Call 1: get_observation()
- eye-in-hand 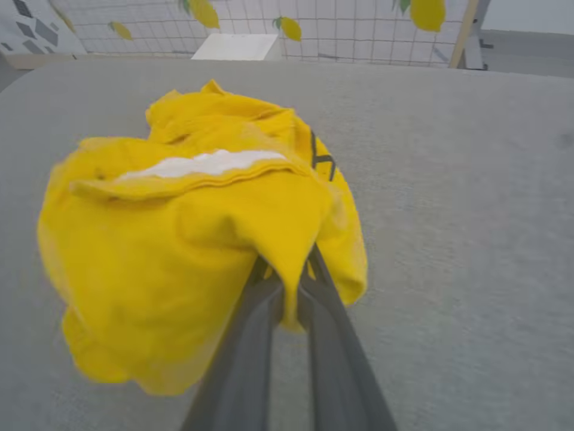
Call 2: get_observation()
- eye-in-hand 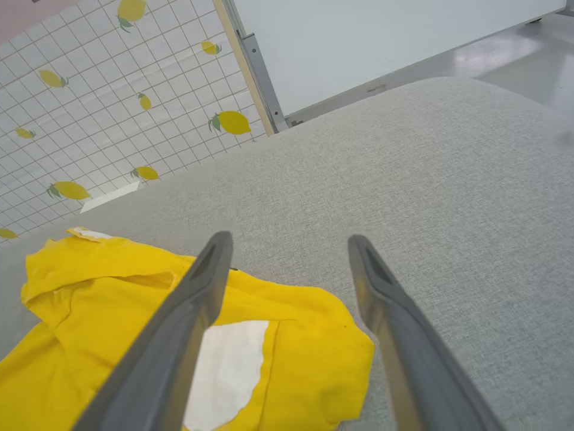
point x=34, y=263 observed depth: 28.0 cm
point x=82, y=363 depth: 22.3 cm
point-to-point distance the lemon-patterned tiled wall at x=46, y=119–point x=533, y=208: 105.0 cm
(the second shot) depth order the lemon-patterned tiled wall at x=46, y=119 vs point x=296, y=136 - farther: The lemon-patterned tiled wall at x=46, y=119
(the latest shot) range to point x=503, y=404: 16.0 cm
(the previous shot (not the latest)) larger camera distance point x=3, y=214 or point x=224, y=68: Point x=224, y=68
